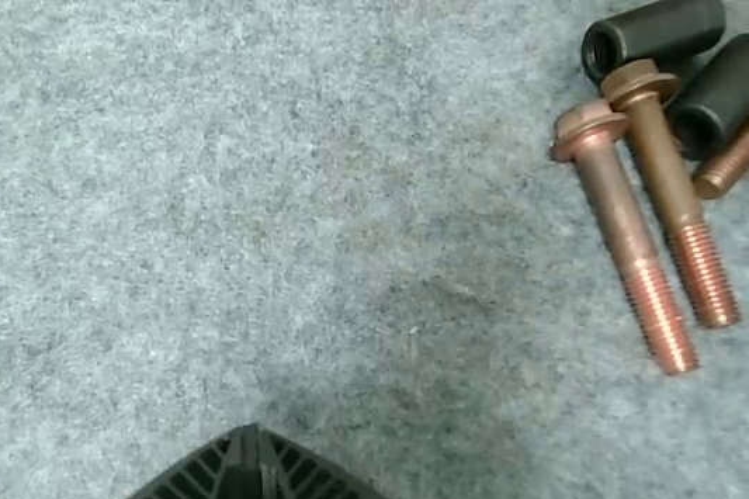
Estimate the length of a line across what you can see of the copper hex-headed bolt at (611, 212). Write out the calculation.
Physical size ≈ 7.0 cm
Edges: (580, 106), (655, 358)
Apparent size = √((655 - 580)² + (358 - 106)²) = 263 px
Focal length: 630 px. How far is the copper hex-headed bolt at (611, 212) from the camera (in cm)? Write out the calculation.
Distance = focal length · physical size / apparent size = 630 · 7.0 / 263 = 16.8 cm
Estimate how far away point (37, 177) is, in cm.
18.3
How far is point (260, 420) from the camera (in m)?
0.161
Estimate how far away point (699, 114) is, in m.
0.169
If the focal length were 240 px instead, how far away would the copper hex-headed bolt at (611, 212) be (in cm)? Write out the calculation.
Distance = focal length · physical size / apparent size = 240 · 7.0 / 263 = 6.4 cm
